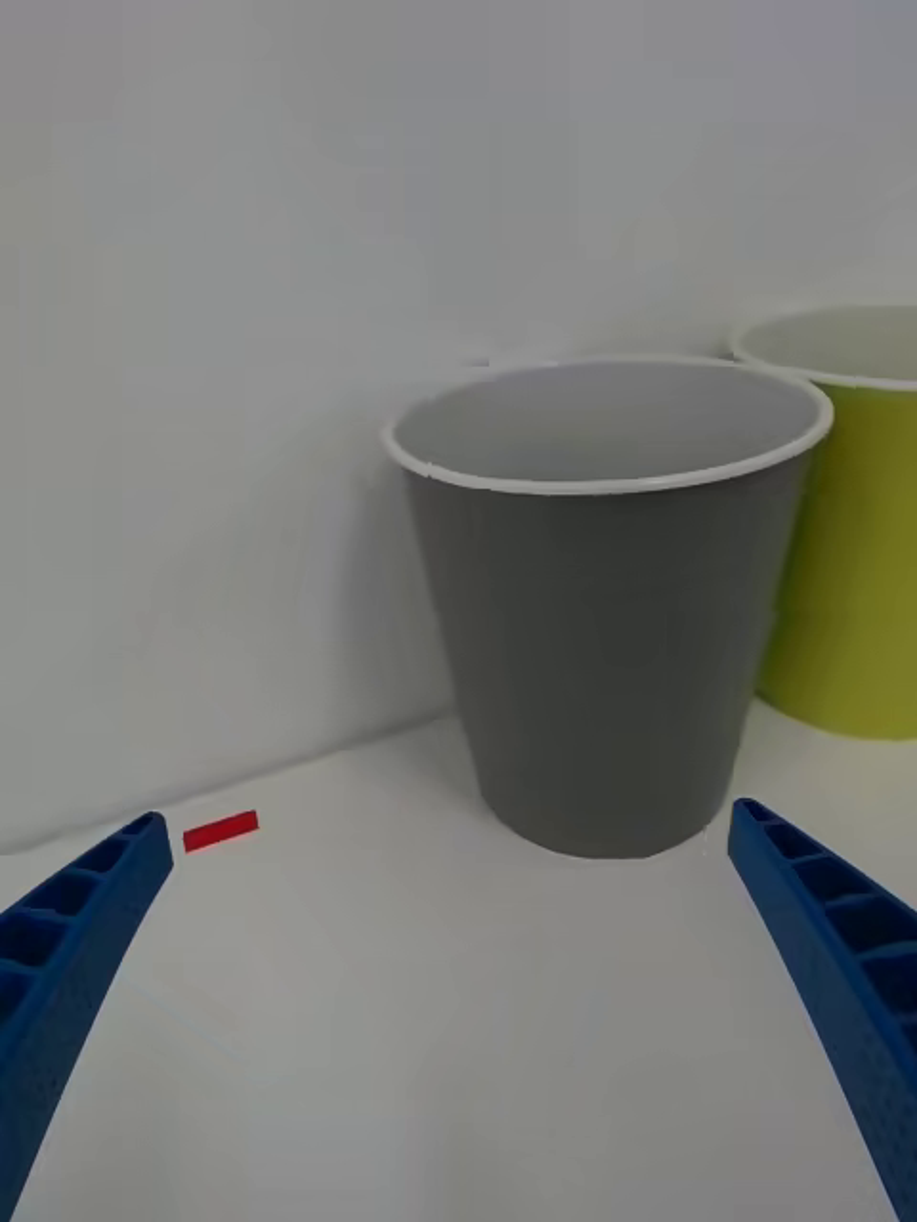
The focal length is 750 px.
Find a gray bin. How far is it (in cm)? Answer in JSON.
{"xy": [608, 611], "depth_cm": 31.5}
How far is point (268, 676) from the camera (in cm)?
47.5
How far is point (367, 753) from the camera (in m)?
0.510
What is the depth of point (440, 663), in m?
0.517
